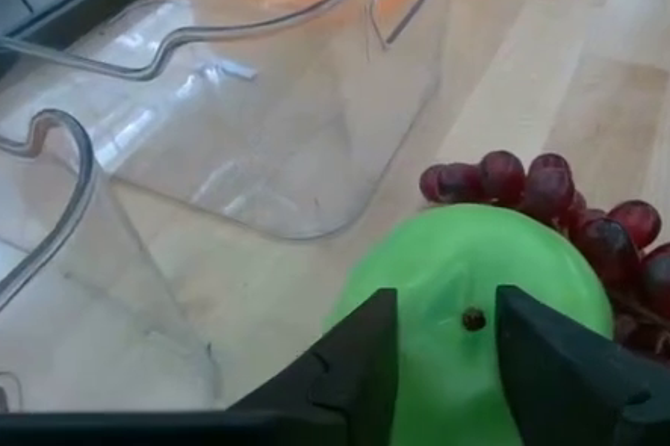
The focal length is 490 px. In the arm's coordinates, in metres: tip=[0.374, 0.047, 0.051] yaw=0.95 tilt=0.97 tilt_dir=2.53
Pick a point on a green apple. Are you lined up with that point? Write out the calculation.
Green apple: pixel (471, 321)
Spot straight below the gripper: (443, 309)
Gap right in the image ≈ 0.006 m
Gap up in the image ≈ -0.003 m
Image right, in the arm's axes = (cos(yaw), sin(yaw)) = (cos(0.95), sin(0.95)) = (0.582, 0.813)
Image up, in the arm's axes = (-sin(yaw), cos(yaw)) = (-0.813, 0.582)
Move = gap right · image right + gap up · image up = 0.006 · (0.582, 0.813) + (-0.003) · (-0.813, 0.582) = (0.006, 0.003) m
Target = tip + move = (0.374, 0.047) + (0.006, 0.003) = (0.380, 0.050) m
Distance to move = √(0.006² + 0.003²) = 0.007 m
Lined up (within 0.02 m)? 0.007 < 0.02, so yes
